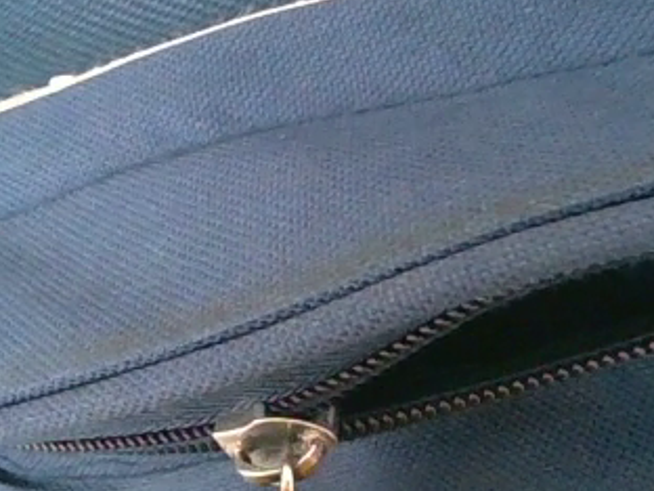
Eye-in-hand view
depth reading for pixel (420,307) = 11.1 cm
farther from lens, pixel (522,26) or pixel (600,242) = Pixel (522,26)
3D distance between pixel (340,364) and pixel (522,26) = 5.7 cm
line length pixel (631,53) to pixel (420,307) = 4.8 cm
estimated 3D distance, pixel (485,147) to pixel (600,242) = 2.3 cm
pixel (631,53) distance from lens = 11.9 cm
